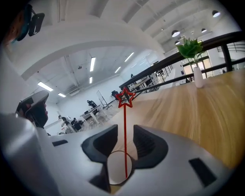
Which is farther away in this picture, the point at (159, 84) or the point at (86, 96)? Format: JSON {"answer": "point at (86, 96)"}
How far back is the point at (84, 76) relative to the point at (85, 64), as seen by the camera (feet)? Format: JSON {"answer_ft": 3.8}
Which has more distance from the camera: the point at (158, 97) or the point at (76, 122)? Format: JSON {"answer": "point at (76, 122)"}
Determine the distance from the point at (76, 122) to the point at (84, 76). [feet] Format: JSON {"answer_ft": 12.4}
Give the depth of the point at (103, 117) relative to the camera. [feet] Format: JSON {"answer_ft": 10.5}
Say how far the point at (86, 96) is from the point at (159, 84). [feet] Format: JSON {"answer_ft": 19.3}
